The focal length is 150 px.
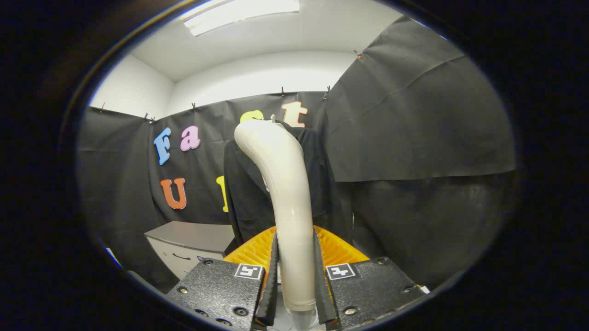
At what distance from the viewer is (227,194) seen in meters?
0.555

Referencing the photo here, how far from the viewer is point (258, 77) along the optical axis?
1120 millimetres

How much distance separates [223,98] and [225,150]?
84.4cm

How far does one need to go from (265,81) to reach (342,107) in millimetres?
801

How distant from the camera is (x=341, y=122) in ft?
2.952

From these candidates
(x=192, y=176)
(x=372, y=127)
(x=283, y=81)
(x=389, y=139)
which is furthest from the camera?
(x=283, y=81)

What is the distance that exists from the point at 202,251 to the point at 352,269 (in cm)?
59.6

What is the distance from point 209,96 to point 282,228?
1.492 meters

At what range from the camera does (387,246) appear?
53.3cm

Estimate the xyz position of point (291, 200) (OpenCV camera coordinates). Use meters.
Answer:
(-0.006, 0.032, 0.123)

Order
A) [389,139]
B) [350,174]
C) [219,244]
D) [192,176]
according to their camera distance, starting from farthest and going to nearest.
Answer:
[192,176]
[350,174]
[389,139]
[219,244]

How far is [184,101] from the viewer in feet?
3.338

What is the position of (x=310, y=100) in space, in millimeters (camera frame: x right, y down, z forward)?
(99, -661, 1132)

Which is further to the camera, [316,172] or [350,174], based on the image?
[350,174]

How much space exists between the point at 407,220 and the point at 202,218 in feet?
4.327

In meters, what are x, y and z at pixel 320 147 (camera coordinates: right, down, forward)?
(0.085, -0.096, 0.582)

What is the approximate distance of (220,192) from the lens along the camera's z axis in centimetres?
97.3

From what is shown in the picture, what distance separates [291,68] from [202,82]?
0.984 metres

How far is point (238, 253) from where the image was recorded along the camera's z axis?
0.085m

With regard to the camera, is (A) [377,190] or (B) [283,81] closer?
(A) [377,190]

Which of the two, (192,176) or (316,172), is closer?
(316,172)

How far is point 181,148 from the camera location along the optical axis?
0.923 metres

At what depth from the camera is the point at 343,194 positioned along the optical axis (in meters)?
0.921
